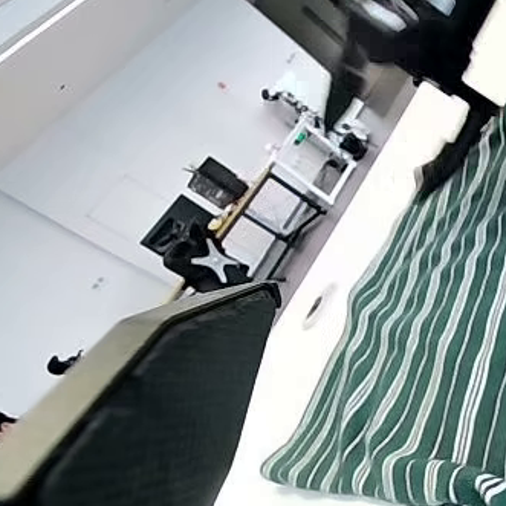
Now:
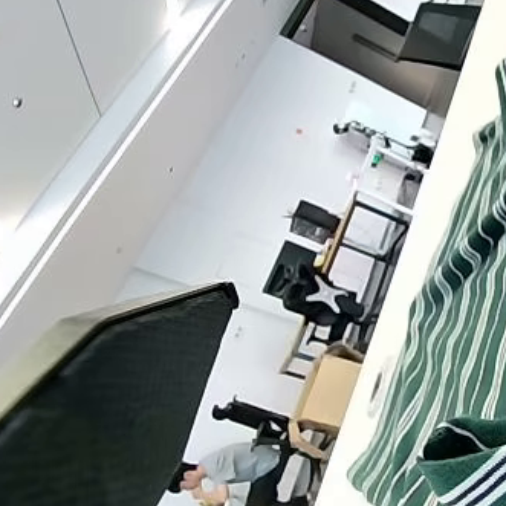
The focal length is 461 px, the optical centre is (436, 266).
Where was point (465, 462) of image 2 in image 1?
moved
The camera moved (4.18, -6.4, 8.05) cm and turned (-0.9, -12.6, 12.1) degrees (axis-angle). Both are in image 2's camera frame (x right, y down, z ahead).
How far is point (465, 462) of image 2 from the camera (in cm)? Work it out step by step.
In image 1: it moved, so can't triangulate
Depth: about 15.3 cm
